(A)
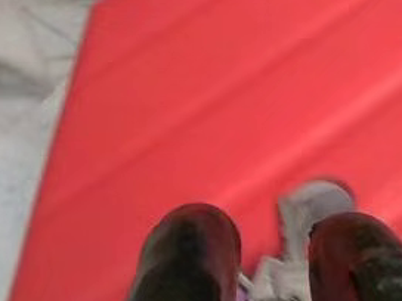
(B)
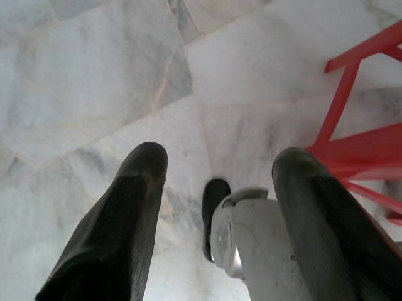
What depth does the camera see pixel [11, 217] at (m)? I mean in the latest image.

Looks like 0.625 m.

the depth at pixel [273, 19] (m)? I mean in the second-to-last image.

Roughly 0.295 m from the viewpoint.

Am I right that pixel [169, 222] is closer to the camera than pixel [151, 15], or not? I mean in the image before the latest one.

yes

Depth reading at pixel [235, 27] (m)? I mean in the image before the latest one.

It's roughly 0.297 m from the lens.

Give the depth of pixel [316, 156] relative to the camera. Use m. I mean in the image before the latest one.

Somewhere near 0.263 m.

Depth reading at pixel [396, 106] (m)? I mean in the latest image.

Estimated at 0.670 m.

